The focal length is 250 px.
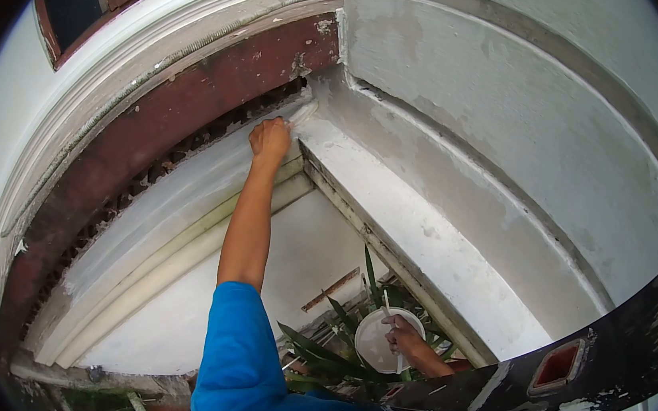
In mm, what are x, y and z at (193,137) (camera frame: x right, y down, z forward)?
(-317, -159, 492)

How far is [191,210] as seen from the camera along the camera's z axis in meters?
0.545

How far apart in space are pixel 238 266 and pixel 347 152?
0.345m

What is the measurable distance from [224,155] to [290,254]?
0.795 metres

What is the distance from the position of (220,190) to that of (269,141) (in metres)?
0.209

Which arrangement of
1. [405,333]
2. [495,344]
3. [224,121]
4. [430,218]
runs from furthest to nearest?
[224,121] > [430,218] > [405,333] > [495,344]

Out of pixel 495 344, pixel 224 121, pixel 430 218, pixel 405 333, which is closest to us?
pixel 495 344

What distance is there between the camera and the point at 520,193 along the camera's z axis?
0.265m

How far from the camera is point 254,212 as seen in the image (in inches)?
15.05

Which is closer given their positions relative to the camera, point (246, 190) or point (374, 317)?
point (246, 190)

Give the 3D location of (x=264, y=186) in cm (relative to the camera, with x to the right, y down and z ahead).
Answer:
(-11.2, -3.3, 41.5)

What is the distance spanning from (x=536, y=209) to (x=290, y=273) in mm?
1313

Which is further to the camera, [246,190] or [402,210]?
[402,210]

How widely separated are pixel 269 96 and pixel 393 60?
33.8 cm

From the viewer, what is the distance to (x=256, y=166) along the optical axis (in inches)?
17.04

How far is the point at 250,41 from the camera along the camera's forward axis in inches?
10.47

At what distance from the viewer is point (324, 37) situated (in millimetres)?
325

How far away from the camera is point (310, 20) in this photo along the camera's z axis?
0.941ft

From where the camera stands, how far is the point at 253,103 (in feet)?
1.723

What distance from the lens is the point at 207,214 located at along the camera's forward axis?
0.588 m

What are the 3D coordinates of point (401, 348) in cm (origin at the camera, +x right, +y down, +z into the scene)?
(13.2, 26.2, 37.7)

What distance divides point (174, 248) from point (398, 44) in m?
0.732

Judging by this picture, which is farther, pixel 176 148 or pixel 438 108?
pixel 176 148
